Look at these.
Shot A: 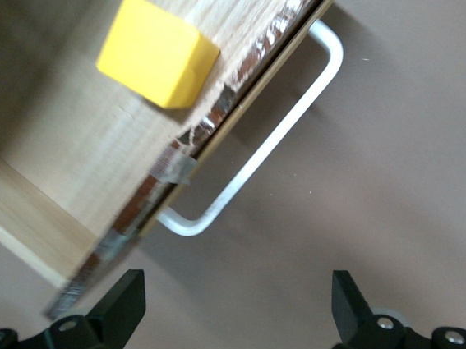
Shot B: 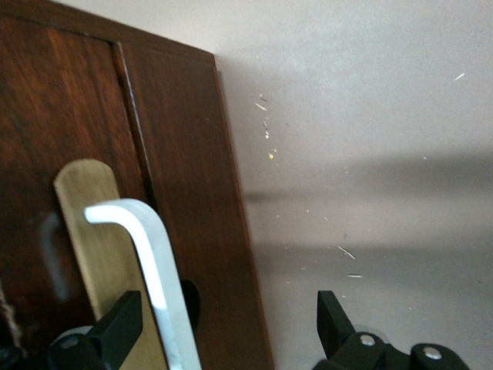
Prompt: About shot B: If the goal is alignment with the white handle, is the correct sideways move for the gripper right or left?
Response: Left

